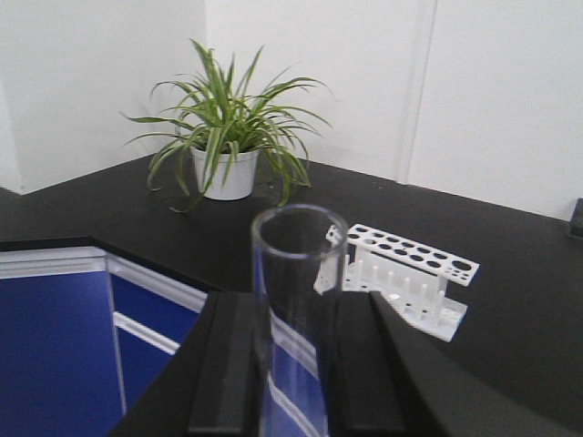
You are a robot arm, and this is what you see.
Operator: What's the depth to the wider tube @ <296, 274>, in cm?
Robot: 9.2 cm.
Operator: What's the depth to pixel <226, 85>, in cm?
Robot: 114.0 cm.
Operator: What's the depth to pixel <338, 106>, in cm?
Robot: 140.0 cm.
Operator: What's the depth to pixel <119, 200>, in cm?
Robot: 112.6 cm.
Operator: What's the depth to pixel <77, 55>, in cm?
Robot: 115.0 cm.
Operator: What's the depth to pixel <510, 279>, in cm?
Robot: 89.8 cm.
